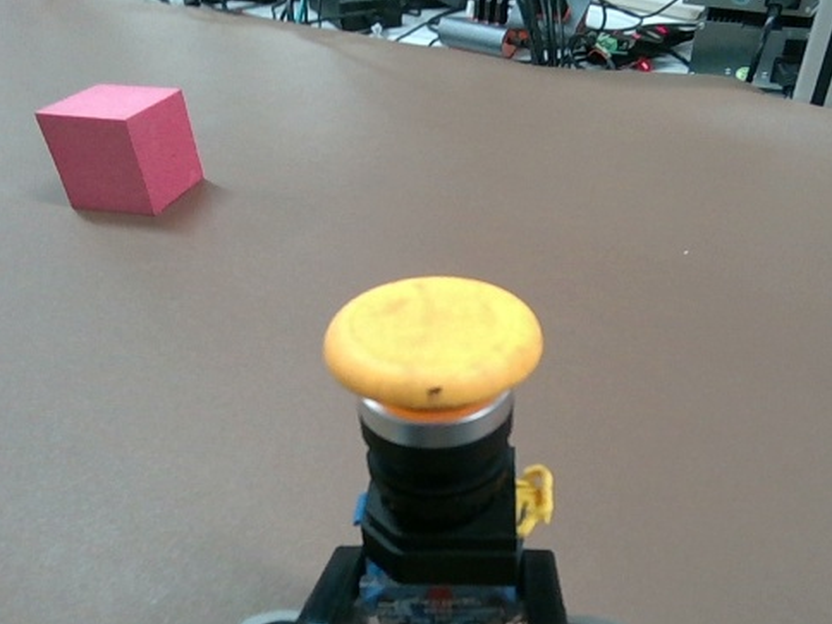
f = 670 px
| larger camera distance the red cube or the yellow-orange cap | The red cube. |
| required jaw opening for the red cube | 8.0 centimetres. |
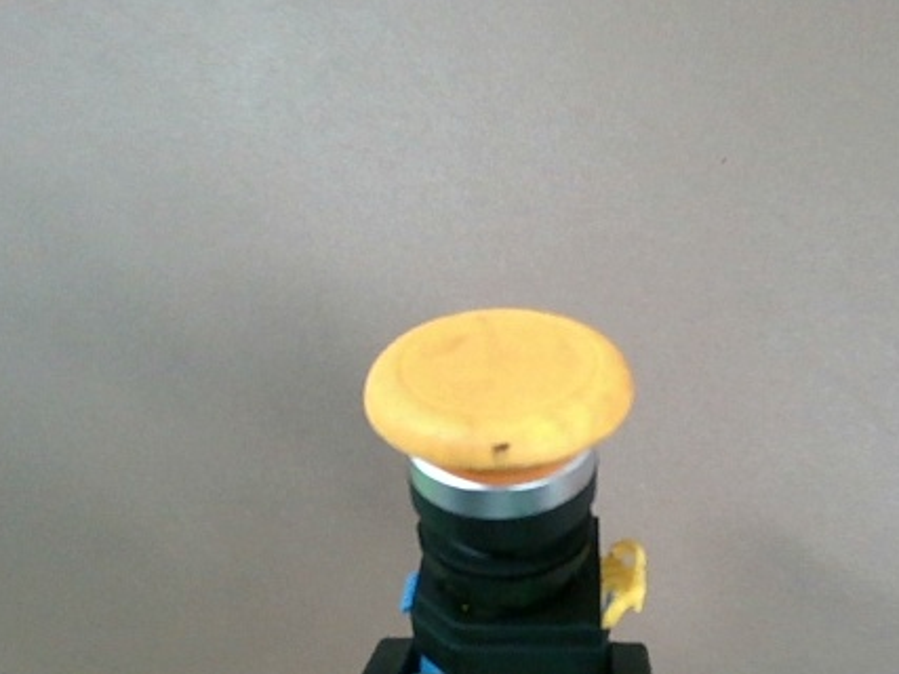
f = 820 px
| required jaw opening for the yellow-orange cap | 3.7 centimetres. |
